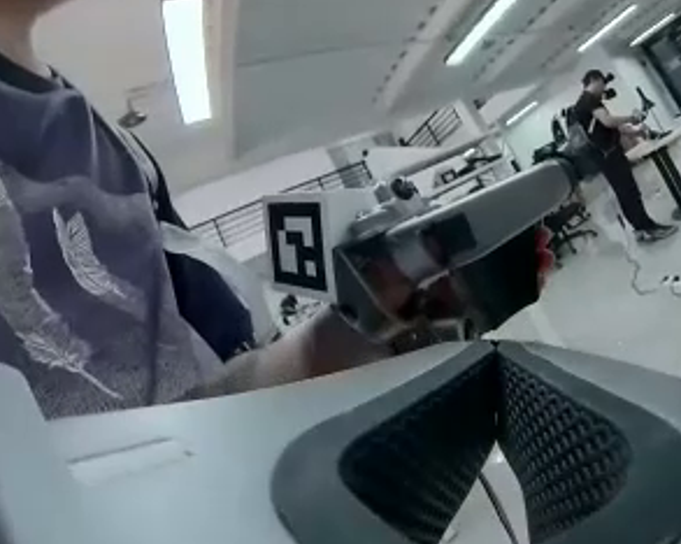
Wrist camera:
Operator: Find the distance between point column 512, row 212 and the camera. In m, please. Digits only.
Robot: 0.161
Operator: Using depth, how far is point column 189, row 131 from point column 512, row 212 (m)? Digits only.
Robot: 3.583
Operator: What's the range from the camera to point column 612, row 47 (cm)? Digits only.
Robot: 287.3
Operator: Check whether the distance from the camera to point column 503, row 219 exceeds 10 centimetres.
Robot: yes
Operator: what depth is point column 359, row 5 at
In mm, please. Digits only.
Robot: 2281
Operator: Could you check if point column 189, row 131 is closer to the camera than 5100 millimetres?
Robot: yes
